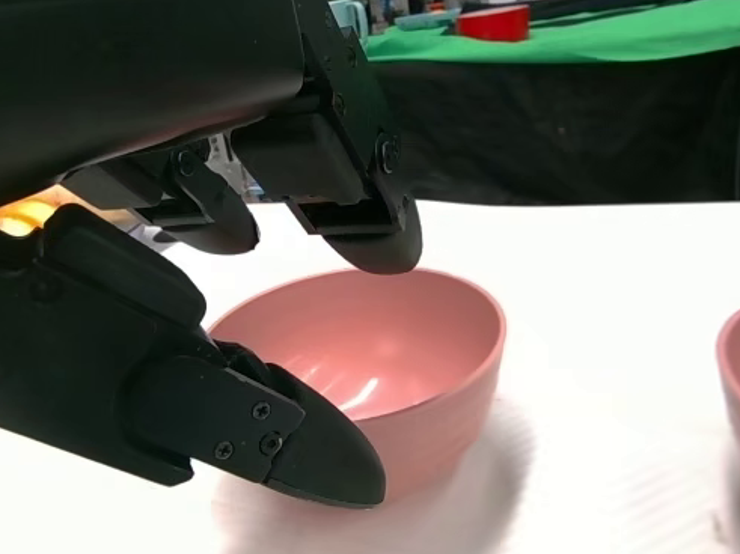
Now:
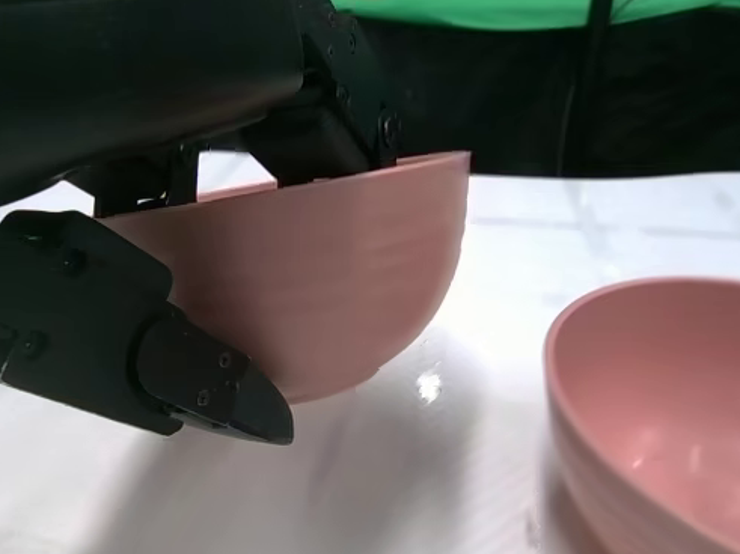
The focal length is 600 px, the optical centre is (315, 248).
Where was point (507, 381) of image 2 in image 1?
[683, 395]
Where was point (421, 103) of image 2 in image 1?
[574, 140]
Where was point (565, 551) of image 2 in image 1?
out of view
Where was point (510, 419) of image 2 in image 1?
[689, 429]
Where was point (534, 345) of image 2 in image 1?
[712, 362]
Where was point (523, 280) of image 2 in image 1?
[697, 302]
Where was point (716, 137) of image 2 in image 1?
out of view
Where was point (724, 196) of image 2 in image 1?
out of view
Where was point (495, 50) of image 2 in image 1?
[651, 80]
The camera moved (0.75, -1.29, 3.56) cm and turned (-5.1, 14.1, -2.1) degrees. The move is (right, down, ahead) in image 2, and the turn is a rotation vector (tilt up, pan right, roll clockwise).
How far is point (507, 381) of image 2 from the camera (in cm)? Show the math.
In image 1: (683, 395)
Lens distortion: small
Without the rotation = (683, 395) rotated by (5.1, -14.1, 2.1) degrees = (495, 336)
Parallax in y = 336 − 381 = -45 px
Pixels from centre = 336 − 248 = 88 px
Depth = (focal length × move down − pixels from centre × move ahead) ÷ parallax = (600 × (-1.29) − 88 × 3.56) ÷ (-45) = (-774 − 313.28) ÷ (-45) = -1087.28 ÷ (-45) = 24.2 cm
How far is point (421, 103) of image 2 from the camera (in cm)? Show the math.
In image 1: (574, 140)
Lens distortion: small
Without the rotation = (574, 140) rotated by (5.1, -14.1, 2.1) degrees = (420, 100)
Parallax in y = 100 − 103 = -3 px, too small to triangulate
Depth by eye ≈ 77.0 cm
